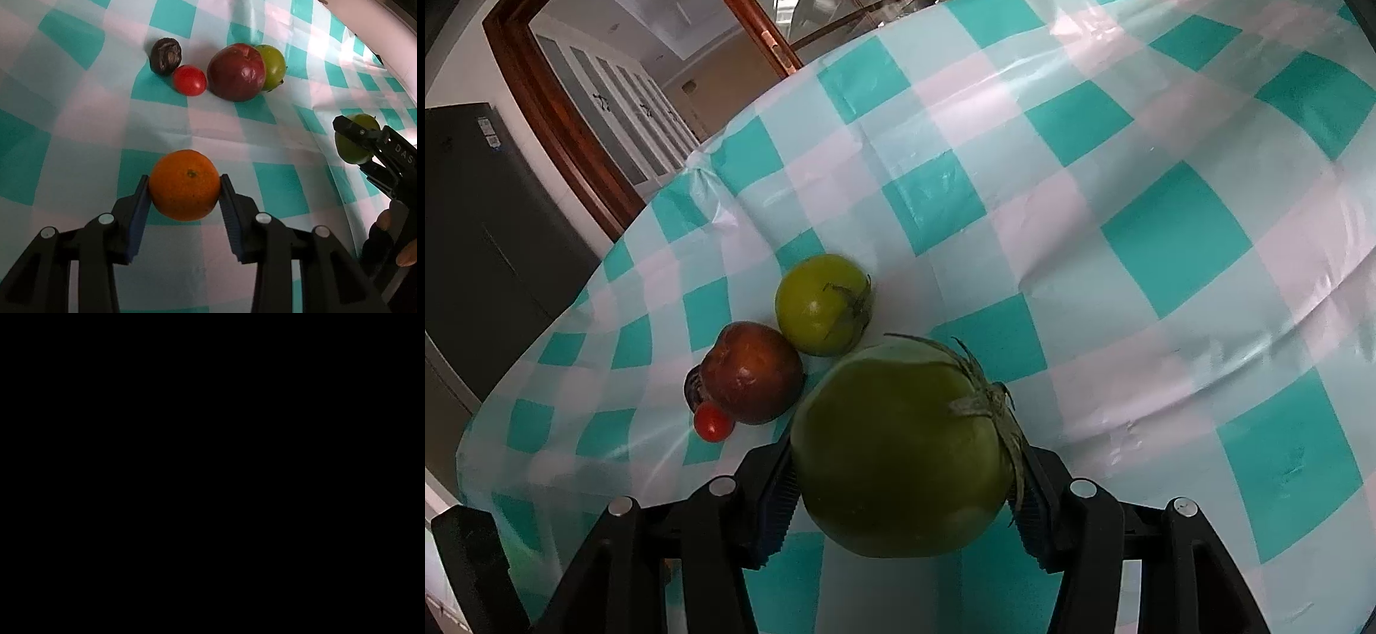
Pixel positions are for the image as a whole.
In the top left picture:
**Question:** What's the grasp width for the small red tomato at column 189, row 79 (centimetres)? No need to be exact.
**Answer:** It's about 3 centimetres across.

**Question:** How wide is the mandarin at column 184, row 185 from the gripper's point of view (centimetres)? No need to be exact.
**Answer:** I'd say 4 centimetres.

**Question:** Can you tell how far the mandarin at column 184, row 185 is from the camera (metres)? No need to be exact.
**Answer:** Around 0.10 metres.

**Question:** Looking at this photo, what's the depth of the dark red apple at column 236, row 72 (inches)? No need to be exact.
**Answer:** I'd say 8 inches.

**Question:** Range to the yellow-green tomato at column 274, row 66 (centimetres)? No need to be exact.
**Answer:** About 23 centimetres from the camera.

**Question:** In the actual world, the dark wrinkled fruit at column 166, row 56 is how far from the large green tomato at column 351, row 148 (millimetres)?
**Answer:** I get 221 millimetres.

